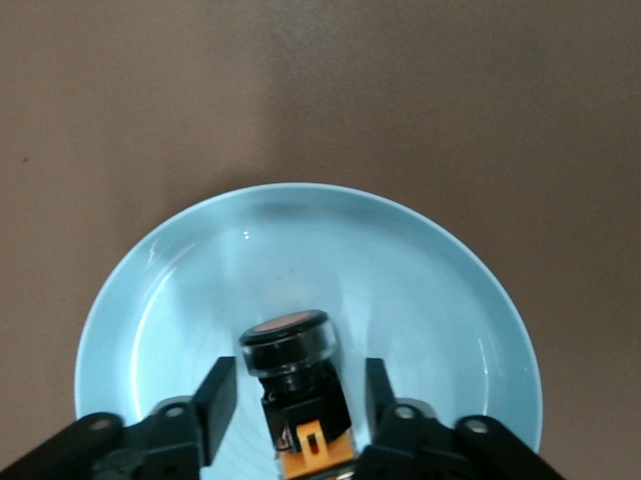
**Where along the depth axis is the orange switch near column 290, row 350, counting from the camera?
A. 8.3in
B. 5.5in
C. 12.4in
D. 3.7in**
B. 5.5in

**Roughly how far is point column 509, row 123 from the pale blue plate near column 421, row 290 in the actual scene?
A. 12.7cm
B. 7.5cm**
B. 7.5cm

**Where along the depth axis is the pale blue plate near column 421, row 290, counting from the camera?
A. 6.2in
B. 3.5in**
A. 6.2in

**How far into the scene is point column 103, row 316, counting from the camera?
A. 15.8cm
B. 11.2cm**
A. 15.8cm

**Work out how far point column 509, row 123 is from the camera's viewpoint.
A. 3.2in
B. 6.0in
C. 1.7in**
B. 6.0in

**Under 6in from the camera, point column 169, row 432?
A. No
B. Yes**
B. Yes

